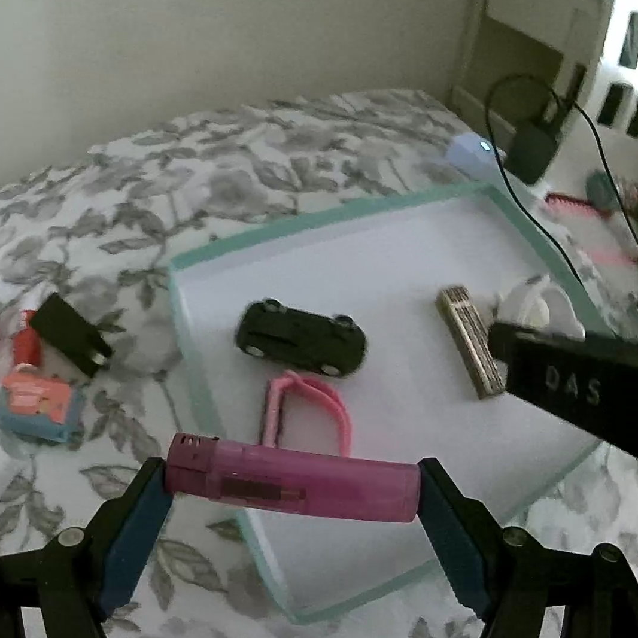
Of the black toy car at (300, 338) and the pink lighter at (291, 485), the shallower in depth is the pink lighter.
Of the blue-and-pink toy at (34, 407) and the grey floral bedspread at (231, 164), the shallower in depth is the blue-and-pink toy.
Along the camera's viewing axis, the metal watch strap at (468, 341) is 21 cm out.
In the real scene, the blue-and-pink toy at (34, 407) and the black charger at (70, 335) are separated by 5 cm, point to point.
